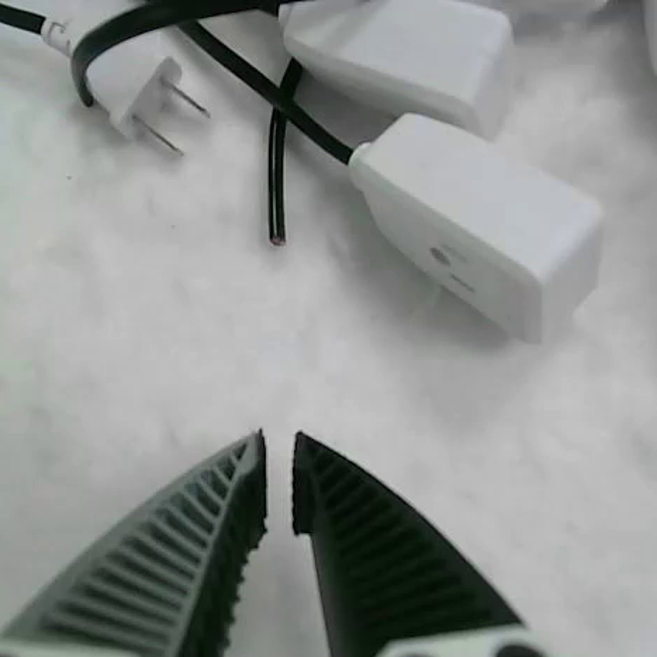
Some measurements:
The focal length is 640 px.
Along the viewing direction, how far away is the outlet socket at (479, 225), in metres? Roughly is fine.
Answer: Its depth is about 0.12 metres.
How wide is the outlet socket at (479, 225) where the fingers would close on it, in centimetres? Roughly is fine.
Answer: 3 centimetres wide.
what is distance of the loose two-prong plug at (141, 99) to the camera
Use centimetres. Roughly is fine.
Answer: Somewhere near 16 centimetres.
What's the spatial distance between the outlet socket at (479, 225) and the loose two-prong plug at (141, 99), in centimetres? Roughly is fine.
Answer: Around 10 centimetres.
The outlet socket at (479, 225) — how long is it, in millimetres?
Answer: I'd say 53 millimetres.
